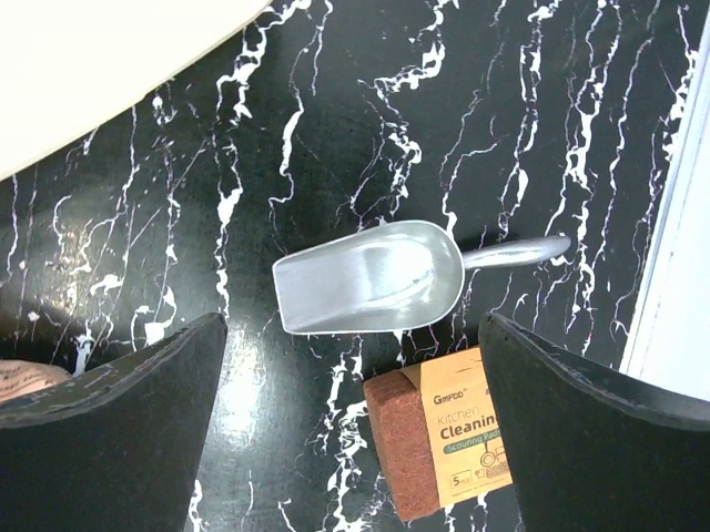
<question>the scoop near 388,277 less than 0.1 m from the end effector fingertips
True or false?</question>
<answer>False</answer>
